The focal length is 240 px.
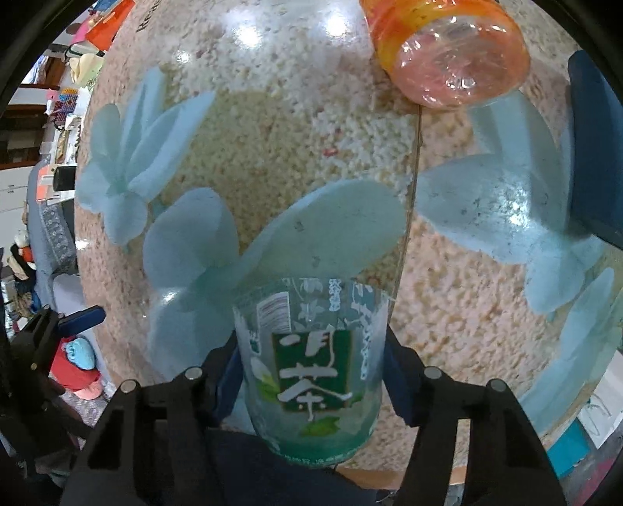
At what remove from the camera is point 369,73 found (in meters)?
0.090

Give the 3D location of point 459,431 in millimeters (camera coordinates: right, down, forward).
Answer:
(119, 136, 131)

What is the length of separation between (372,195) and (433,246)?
0.127 ft

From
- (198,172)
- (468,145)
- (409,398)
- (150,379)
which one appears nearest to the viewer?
(409,398)

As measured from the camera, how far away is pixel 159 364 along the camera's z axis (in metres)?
0.173

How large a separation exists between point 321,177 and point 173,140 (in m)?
0.101

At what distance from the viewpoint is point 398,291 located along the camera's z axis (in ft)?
0.378

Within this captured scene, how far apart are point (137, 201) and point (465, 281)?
8.52 inches

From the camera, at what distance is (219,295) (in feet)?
0.449

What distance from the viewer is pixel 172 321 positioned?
0.502 ft

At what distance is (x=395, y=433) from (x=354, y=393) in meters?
0.116

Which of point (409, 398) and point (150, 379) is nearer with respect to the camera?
point (409, 398)

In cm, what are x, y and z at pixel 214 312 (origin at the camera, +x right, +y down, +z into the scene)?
(-6.3, 3.1, 14.1)

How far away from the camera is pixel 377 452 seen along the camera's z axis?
0.492ft

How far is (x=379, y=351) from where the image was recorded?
86 mm

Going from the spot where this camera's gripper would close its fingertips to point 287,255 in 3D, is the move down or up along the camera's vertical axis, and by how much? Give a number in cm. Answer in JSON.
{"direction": "up", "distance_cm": 4.1}

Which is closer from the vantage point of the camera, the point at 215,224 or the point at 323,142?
the point at 323,142

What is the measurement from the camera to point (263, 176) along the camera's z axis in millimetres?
114

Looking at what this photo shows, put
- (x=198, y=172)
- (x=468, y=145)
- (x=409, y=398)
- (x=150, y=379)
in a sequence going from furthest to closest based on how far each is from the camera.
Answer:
1. (x=150, y=379)
2. (x=198, y=172)
3. (x=468, y=145)
4. (x=409, y=398)

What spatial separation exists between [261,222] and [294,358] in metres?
0.073

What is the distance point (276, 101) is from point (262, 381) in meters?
0.129

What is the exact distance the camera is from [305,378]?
72mm

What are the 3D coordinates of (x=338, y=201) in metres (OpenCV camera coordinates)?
(0.012, -0.030, 0.110)

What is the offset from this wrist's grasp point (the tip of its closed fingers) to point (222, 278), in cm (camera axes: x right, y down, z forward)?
(-5.5, -2.8, 0.4)

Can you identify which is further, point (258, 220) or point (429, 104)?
point (258, 220)

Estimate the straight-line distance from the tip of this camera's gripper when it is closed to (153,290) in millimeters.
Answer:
125

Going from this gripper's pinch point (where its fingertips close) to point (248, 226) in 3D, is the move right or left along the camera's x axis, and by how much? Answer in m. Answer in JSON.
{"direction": "left", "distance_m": 0.036}
